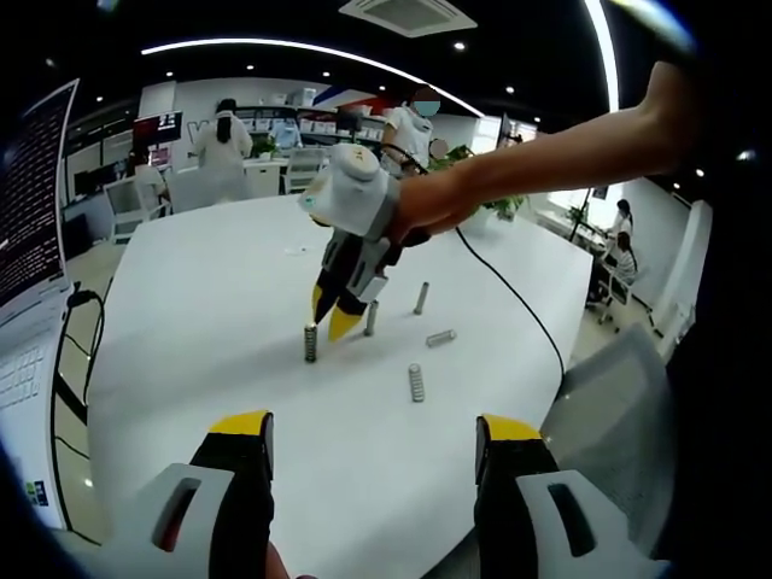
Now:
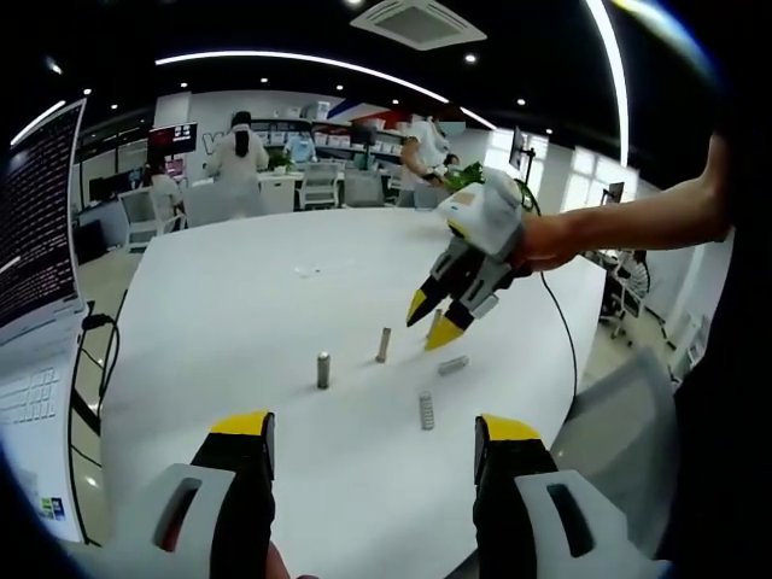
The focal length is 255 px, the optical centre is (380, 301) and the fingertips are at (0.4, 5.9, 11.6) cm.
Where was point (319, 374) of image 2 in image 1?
[306, 347]
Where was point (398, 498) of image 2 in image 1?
[392, 474]
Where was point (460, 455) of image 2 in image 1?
[453, 434]
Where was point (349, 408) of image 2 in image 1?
[338, 382]
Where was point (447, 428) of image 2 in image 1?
[437, 399]
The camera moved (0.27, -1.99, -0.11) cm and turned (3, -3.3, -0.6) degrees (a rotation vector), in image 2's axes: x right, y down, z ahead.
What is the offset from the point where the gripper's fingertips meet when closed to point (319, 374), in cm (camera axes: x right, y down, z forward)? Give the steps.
Same point in image 1: (306, 347)
Lens distortion: too large to triangulate
Estimated depth ≈ 30.1 cm
Right of the camera ≈ -7.6 cm
Down from the camera ≈ 9.1 cm
Offset = (right, down, depth) - fingertips = (-7.6, 9.1, 30.1) - (0.4, 5.9, 11.6) = (-8.0, 3.2, 18.5) cm
Would the fingertips close on that exact spot? no
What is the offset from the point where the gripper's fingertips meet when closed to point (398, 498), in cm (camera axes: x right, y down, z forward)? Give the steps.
Same point in image 1: (392, 474)
Lens distortion: too large to triangulate
Estimated depth ≈ 20.0 cm
Right of the camera ≈ 1.8 cm
Down from the camera ≈ 19.9 cm
Offset = (right, down, depth) - fingertips = (1.8, 19.9, 20.0) - (0.4, 5.9, 11.6) = (1.4, 14.0, 8.4) cm
Would the fingertips close on that exact spot? no
